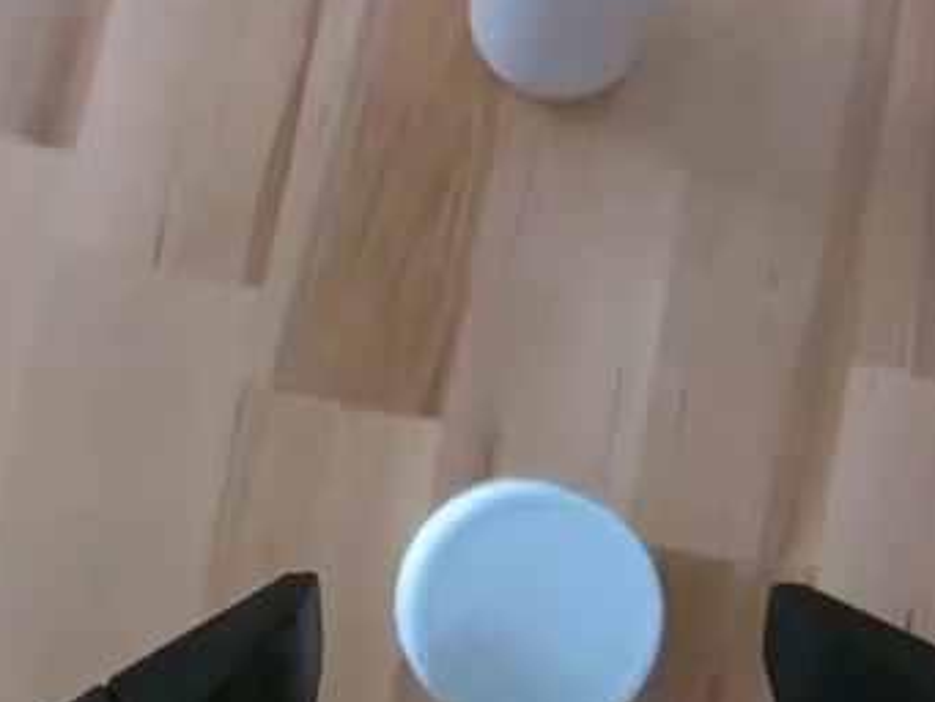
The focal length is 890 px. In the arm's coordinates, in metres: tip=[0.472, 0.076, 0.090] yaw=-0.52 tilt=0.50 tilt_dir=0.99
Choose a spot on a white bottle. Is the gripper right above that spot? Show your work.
White bottle: at (530, 604)
Spot straight below the gripper: (548, 627)
Error right in the image ≈ -0.002 m
Error up in the image ≈ 0.003 m
Image right, in the arm's axes = (cos(yaw), sin(yaw)) = (cos(-0.52), sin(-0.52)) = (0.868, -0.497)
Image up, in the arm's axes = (-sin(yaw), cos(yaw)) = (0.497, 0.868)
Move = error right × image right + error up × image up = -0.002 × (0.868, -0.497) + 0.003 × (0.497, 0.868) = (0.000, 0.004) m
Goal = tip + move = (0.472, 0.076) + (0.000, 0.004) = (0.472, 0.080) m
Distance to move = √(0.000² + 0.004²) = 0.004 m
Lined up (within 0.02 m)? 0.004 < 0.02, so yes
